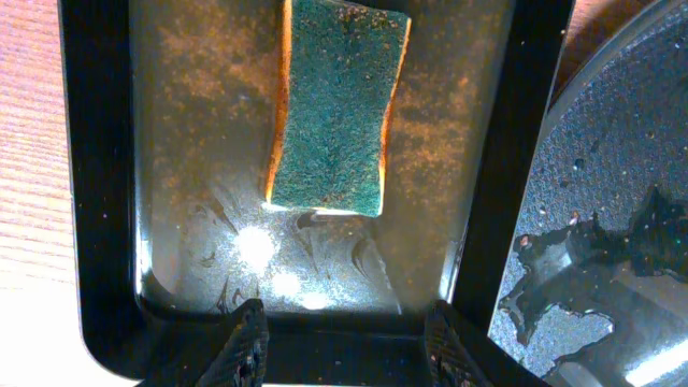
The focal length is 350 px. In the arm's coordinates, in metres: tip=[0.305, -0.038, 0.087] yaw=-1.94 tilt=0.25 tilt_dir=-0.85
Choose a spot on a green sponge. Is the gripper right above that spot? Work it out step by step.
Green sponge: at (338, 108)
Spot straight below the gripper: (324, 215)
Offset right in the image ≈ 0.004 m
Offset up in the image ≈ 0.056 m
Image right, in the arm's axes = (cos(yaw), sin(yaw)) = (cos(-1.94), sin(-1.94)) = (-0.361, -0.933)
Image up, in the arm's axes = (-sin(yaw), cos(yaw)) = (0.933, -0.361)
Move = offset right * image right + offset up * image up = 0.004 * (-0.361, -0.933) + 0.056 * (0.933, -0.361) = (0.051, -0.024) m
New position = tip + move = (0.305, -0.038) + (0.051, -0.024) = (0.356, -0.062) m
Length of the move = sqrt(0.051^2 + (-0.024)^2) = 0.056 m
Lined up (within 0.02 m)? 0.056 >= 0.02, so no
